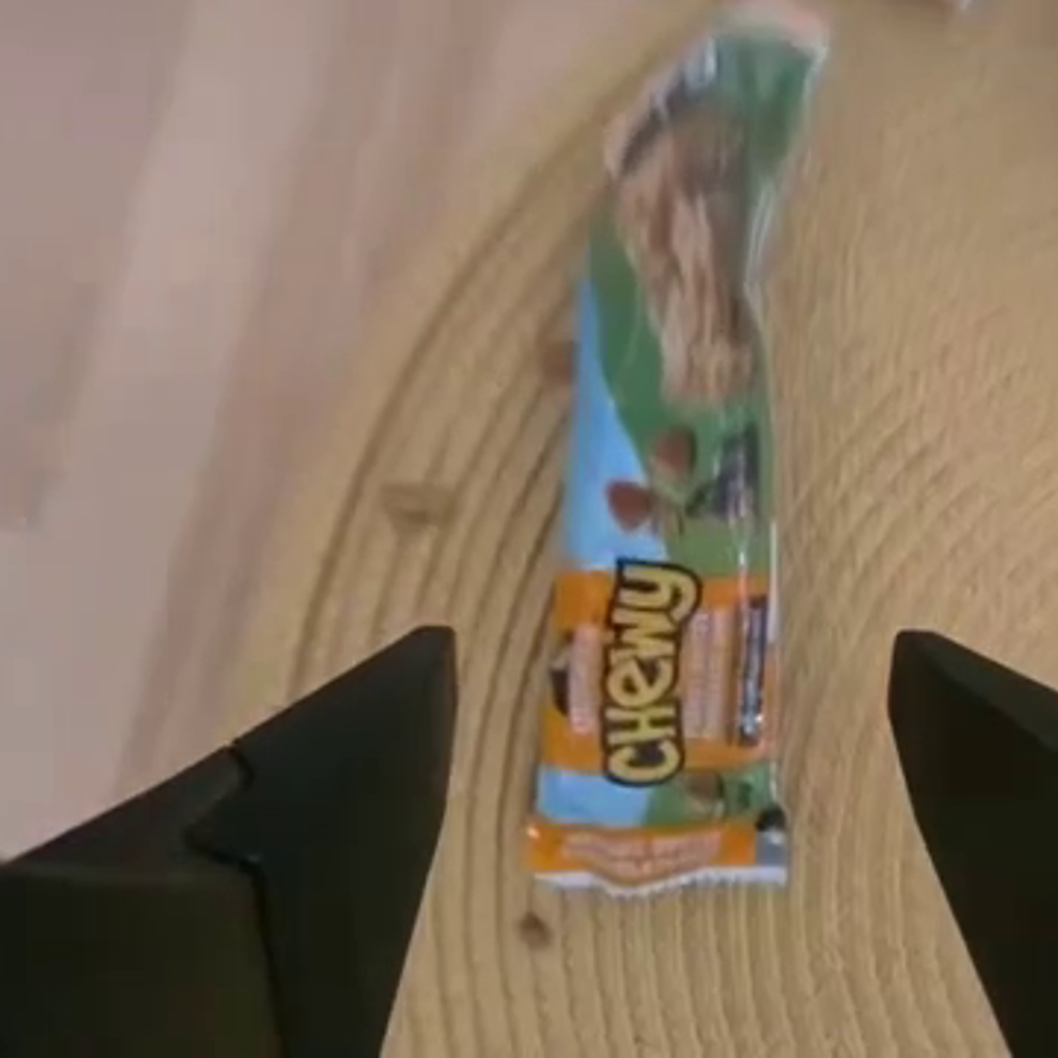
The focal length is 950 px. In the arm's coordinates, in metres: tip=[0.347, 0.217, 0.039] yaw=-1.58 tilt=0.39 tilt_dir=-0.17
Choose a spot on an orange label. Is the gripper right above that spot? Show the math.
Orange label: at (656, 683)
Where the gripper would land: (647, 659)
Gap right in the picture ≈ 0.001 m
Gap up in the picture ≈ -0.004 m
Picture right, in the arm's axes = (cos(yaw), sin(yaw)) = (cos(-1.58), sin(-1.58)) = (-0.009, -1.000)
Picture up, in the arm's axes = (-sin(yaw), cos(yaw)) = (1.000, -0.009)
Move = gap right · picture right + gap up · picture up = 0.001 · (-0.009, -1.000) + (-0.004) · (1.000, -0.009) = (-0.004, -0.001) m
Goal = tip + move = (0.347, 0.217) + (-0.004, -0.001) = (0.343, 0.216) m
Distance to move = √((-0.004)² + (-0.001)²) = 0.004 m
Lined up (within 0.02 m)? 0.004 < 0.02, so yes
